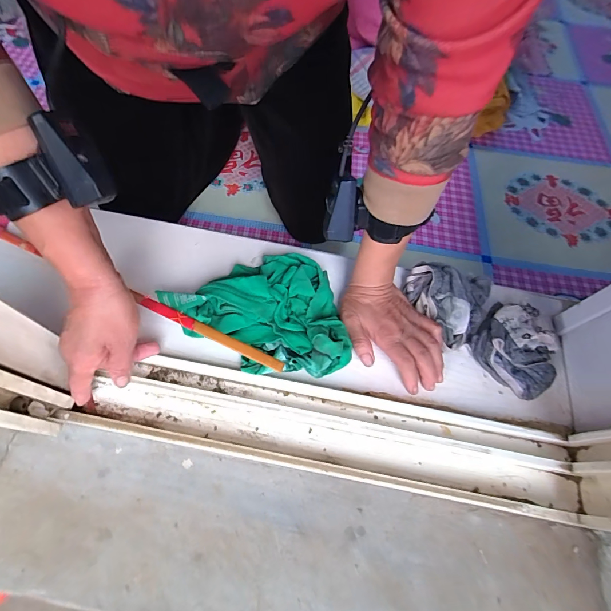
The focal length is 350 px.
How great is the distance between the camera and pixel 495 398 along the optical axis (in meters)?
0.424

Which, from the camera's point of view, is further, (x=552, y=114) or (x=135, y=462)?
(x=552, y=114)

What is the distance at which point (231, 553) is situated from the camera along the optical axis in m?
0.358

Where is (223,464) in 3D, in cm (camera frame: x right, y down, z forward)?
(-9.2, 17.9, 39.5)

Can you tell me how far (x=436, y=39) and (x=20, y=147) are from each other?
0.993 feet

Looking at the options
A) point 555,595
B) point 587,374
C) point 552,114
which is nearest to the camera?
point 555,595

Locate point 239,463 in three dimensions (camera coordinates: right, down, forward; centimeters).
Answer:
(-7.5, 18.0, 39.7)

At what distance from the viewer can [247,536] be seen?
0.366 metres

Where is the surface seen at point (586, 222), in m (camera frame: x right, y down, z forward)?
(0.586, -0.172, 0.729)

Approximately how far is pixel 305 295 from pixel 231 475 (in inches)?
8.77

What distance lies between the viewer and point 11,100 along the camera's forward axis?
25.5 centimetres

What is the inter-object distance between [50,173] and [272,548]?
0.402 meters

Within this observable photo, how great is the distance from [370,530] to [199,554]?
17.9cm

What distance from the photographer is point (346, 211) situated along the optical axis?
0.372m

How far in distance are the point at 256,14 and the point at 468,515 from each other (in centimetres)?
48.7

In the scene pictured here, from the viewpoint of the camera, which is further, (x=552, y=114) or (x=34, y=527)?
(x=552, y=114)

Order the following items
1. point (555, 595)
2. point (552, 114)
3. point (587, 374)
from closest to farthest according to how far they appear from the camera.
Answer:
point (555, 595), point (587, 374), point (552, 114)

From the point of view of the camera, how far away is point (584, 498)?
376mm

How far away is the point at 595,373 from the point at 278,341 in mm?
376

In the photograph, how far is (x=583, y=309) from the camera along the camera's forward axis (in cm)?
43.3

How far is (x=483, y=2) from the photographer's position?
0.633 ft

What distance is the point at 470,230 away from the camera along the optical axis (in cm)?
72.6

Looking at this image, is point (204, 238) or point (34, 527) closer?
point (34, 527)
